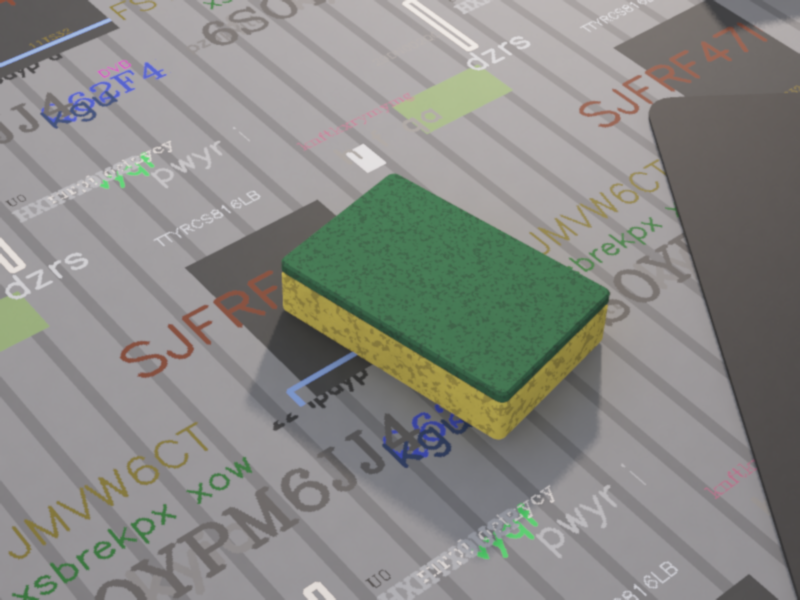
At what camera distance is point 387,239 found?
0.634 metres

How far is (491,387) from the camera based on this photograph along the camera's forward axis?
58.0 cm

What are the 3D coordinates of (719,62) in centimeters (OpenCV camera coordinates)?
(15.5, -11.5, 76.8)

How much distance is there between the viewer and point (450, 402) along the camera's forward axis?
0.601 metres

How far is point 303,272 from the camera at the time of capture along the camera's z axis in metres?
0.620

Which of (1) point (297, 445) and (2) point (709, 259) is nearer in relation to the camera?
(1) point (297, 445)

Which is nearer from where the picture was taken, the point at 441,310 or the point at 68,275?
the point at 441,310

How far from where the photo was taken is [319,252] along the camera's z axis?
0.628 meters

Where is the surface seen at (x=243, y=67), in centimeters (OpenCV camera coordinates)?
(-7.5, -11.1, 75.7)

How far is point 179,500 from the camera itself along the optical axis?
1.886 ft

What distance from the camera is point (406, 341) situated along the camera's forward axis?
0.597 metres

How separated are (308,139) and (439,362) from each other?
0.171 m

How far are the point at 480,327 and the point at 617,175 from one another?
14.2 cm

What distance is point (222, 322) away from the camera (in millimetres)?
638

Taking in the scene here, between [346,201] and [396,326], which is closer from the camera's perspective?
[396,326]

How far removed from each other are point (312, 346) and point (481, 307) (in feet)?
0.234

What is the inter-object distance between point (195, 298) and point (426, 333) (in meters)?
0.107

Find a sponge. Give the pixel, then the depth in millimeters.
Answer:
[445, 303], 609 millimeters
